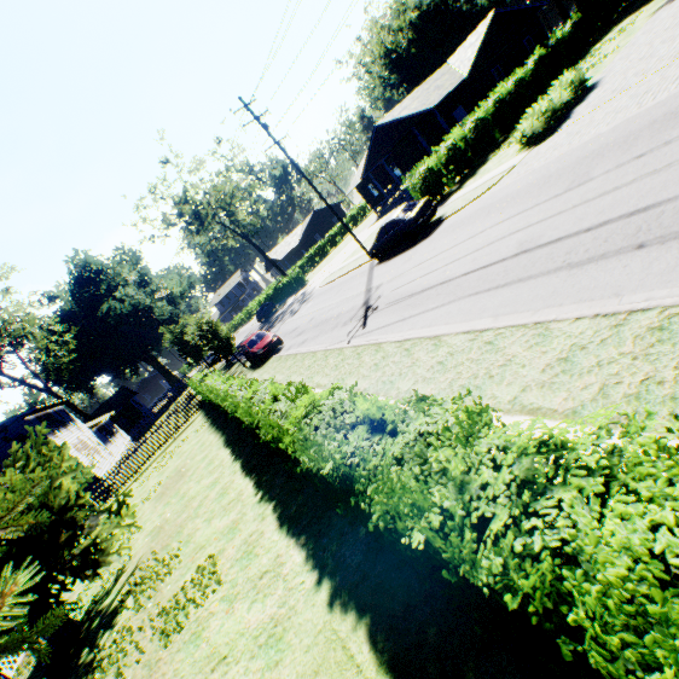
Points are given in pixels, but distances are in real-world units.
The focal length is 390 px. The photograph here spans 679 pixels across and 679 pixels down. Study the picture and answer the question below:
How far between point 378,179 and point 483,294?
39.9 metres

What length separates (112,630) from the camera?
913cm

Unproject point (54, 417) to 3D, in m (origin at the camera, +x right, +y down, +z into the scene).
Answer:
(-23.93, 6.58, 31.65)

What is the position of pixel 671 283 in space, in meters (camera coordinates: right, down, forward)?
(4.43, -0.74, 5.32)

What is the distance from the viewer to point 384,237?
69.3ft

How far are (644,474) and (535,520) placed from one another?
56 cm

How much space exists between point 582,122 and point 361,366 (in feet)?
40.7

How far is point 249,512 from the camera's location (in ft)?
29.1

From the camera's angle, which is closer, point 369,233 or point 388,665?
point 388,665

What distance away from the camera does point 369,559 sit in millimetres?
5126

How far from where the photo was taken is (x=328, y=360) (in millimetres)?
13840

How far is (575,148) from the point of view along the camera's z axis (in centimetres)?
1288

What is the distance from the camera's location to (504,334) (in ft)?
23.0

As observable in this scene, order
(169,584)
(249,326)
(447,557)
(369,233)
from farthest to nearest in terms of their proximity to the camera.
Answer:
1. (249,326)
2. (369,233)
3. (169,584)
4. (447,557)

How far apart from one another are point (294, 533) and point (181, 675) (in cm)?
272

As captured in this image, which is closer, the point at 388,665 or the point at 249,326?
the point at 388,665

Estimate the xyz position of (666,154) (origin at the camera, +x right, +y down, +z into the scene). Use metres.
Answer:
(6.67, -3.77, 8.24)

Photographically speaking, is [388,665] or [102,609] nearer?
[388,665]

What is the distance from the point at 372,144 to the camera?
35145 mm

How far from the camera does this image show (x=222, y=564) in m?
7.83

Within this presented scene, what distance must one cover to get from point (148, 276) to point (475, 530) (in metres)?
79.9

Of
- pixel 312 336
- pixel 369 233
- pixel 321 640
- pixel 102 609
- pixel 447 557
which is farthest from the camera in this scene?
pixel 369 233

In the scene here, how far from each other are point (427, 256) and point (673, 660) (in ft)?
49.7
